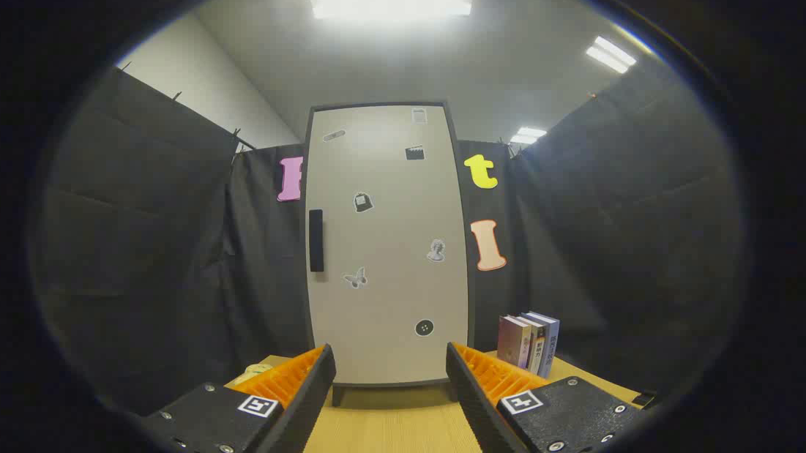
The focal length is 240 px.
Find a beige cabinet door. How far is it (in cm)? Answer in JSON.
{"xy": [387, 266], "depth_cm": 48.5}
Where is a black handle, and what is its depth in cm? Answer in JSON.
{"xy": [315, 240], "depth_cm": 47.7}
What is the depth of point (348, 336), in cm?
47.4
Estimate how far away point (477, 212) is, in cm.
135.2
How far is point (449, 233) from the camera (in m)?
0.49
